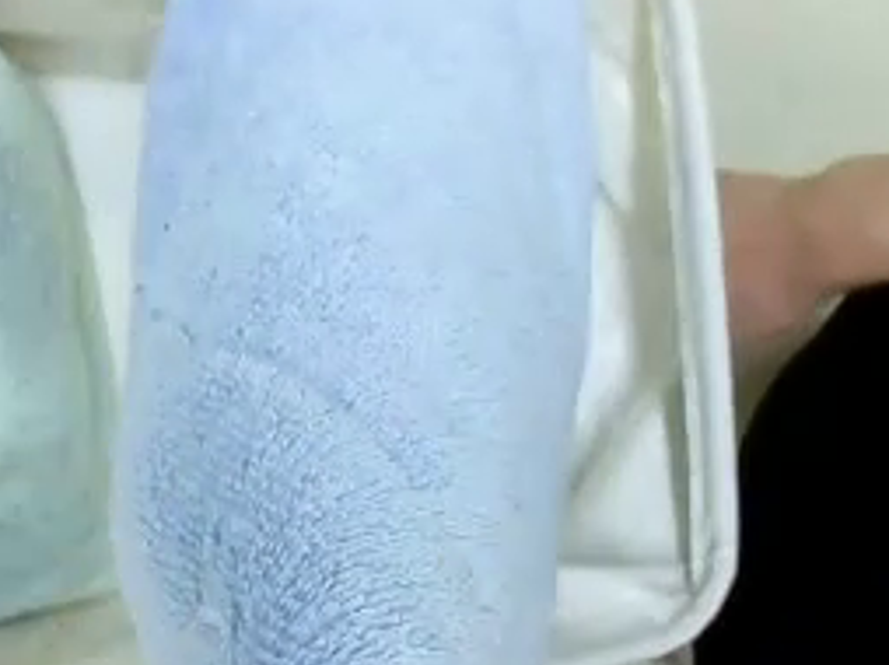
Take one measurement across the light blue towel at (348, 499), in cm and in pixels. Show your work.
True size ≈ 5.6 cm
Edge pixels: (120, 483), (557, 515)
Size in pixels = sqrt((557 - 120)^2 + (515 - 483)^2) = 438 px
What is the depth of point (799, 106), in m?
1.462
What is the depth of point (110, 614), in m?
0.410
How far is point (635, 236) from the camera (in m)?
0.402
